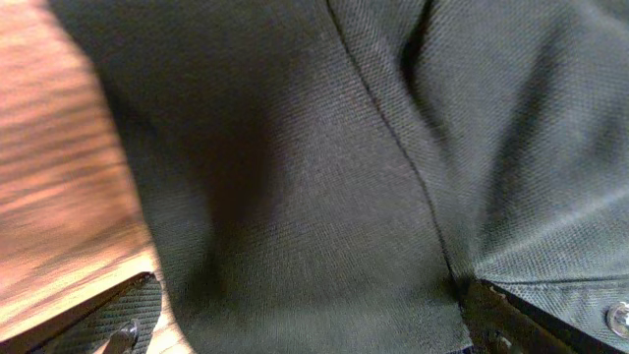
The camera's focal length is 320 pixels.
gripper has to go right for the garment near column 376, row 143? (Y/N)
Y
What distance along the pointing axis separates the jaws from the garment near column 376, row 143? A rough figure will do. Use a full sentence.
The forward distance from the fingertips along the gripper's axis to the garment near column 376, row 143 is 1 inch.
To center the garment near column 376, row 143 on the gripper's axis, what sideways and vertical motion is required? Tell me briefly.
It's 20 mm right and 37 mm up.
